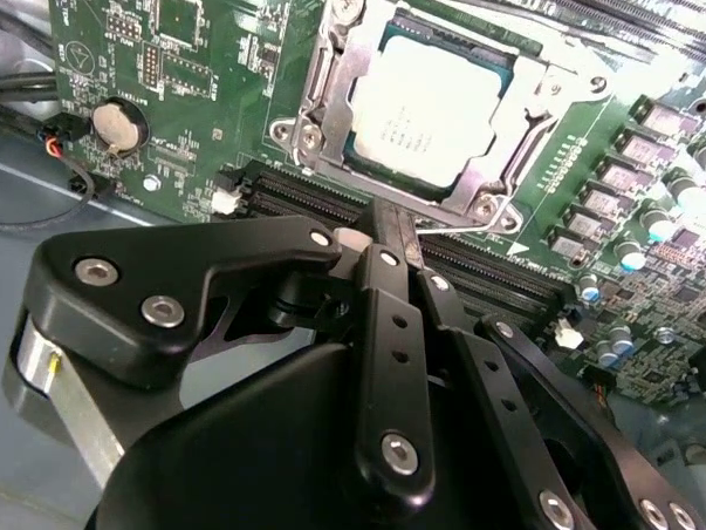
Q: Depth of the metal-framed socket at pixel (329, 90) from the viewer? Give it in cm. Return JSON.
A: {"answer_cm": 15.9}
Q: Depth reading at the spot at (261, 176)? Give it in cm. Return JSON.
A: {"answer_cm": 18.7}
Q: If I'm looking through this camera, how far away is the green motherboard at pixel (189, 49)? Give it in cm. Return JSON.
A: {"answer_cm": 16.7}
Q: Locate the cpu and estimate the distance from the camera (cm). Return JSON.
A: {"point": [427, 113], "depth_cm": 15.4}
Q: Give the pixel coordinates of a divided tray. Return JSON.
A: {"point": null}
